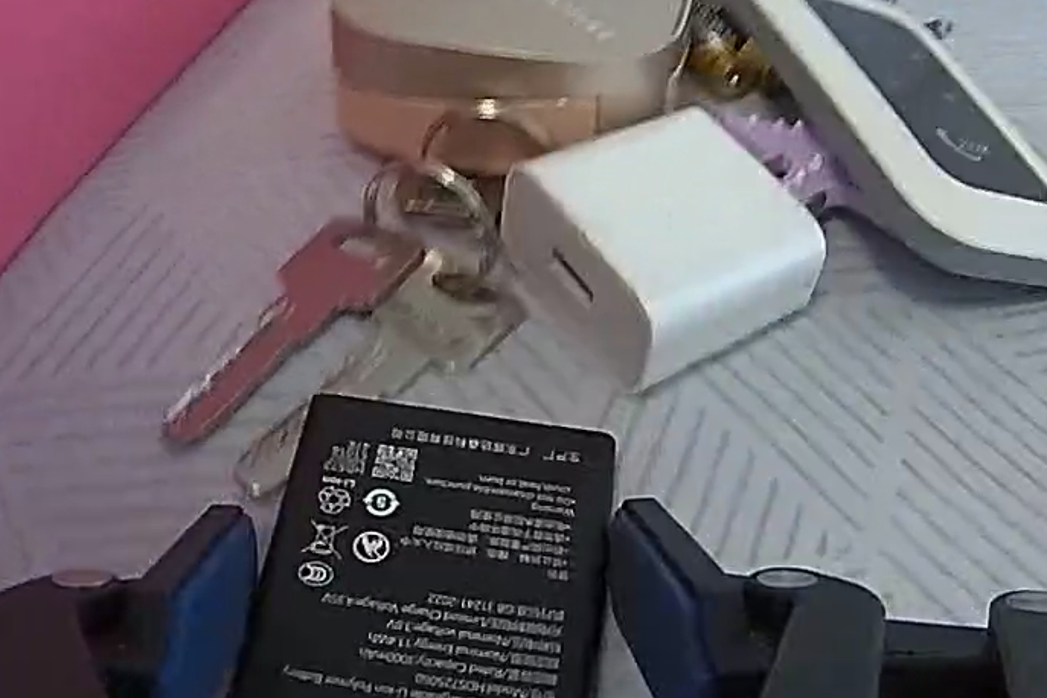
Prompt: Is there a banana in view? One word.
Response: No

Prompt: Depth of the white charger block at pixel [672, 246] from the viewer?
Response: 18.5 cm

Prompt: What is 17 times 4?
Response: Sixty-eight (68)

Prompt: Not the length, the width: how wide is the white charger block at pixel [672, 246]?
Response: 5.1 cm

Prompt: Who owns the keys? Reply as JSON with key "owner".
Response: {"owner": "can't tell from the photo"}

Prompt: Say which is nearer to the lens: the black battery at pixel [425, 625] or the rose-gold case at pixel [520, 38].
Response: the black battery

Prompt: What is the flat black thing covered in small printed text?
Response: A lithium-ion polymer battery

